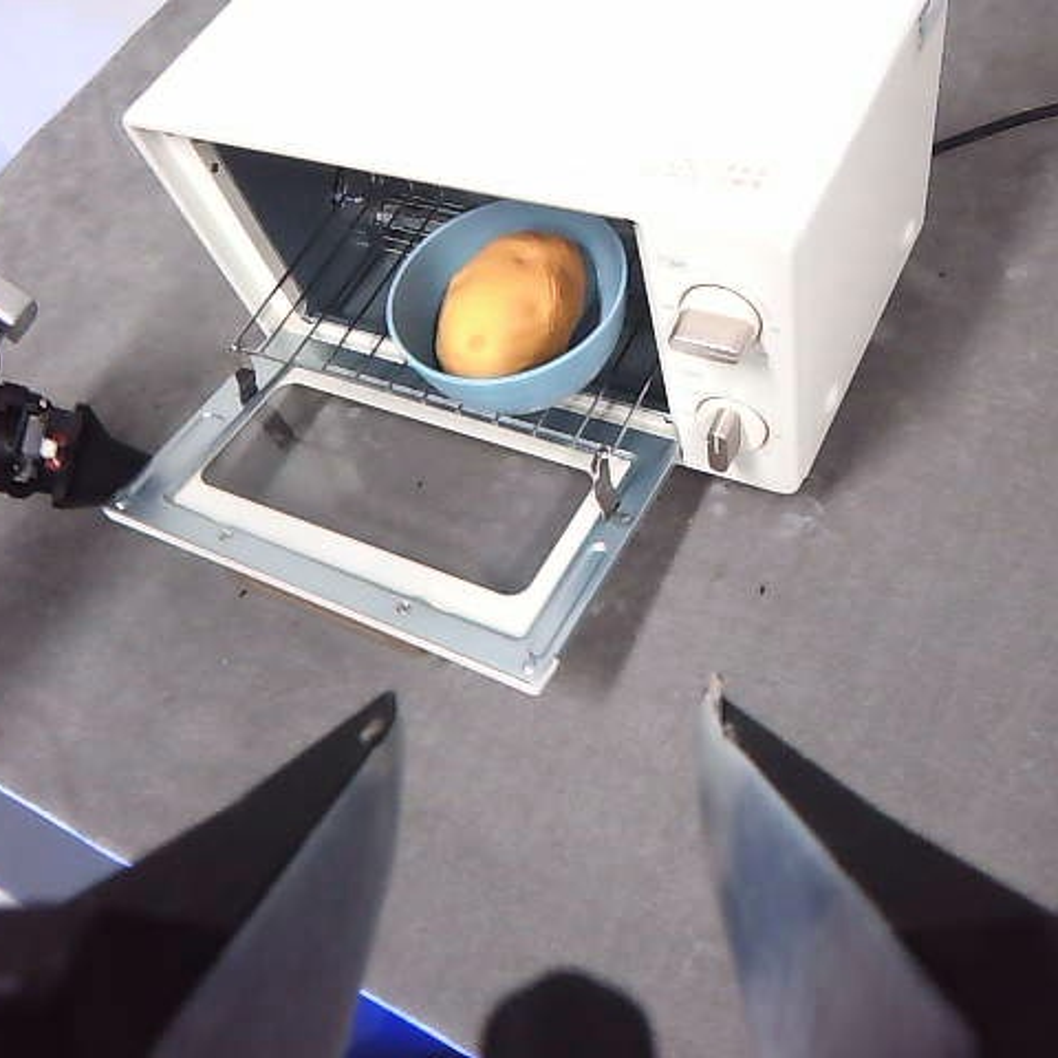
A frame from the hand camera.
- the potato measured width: 0.069 meters
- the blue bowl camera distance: 0.504 meters
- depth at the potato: 0.469 meters
